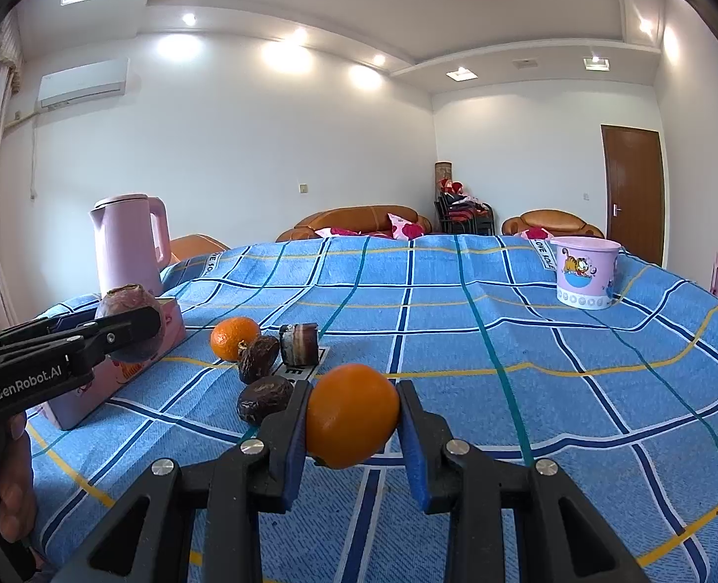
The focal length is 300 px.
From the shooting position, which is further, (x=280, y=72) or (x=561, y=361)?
(x=280, y=72)

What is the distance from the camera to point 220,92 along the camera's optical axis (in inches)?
80.99

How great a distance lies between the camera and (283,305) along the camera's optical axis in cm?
38.2

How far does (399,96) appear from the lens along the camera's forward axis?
3613mm

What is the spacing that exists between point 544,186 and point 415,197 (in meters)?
1.832

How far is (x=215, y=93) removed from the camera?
2.028m

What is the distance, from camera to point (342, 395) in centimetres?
9.5

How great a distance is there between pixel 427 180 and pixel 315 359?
14.622ft

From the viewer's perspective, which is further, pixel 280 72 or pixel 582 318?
pixel 280 72

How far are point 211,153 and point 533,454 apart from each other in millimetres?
2715

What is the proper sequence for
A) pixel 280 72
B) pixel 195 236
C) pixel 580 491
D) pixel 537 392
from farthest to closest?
pixel 280 72 > pixel 195 236 > pixel 537 392 > pixel 580 491

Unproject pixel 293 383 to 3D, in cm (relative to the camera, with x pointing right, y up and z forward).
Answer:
(-4.8, -6.7, 21.3)

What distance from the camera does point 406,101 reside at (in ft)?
12.256

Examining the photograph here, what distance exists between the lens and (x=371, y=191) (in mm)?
3471

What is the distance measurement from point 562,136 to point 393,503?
4498mm

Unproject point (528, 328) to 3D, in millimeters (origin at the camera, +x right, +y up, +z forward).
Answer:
(158, -32, 249)

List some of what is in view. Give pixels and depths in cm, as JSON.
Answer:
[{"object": "cloth", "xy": [495, 365], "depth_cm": 20.3}]

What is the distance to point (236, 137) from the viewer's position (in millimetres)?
2267
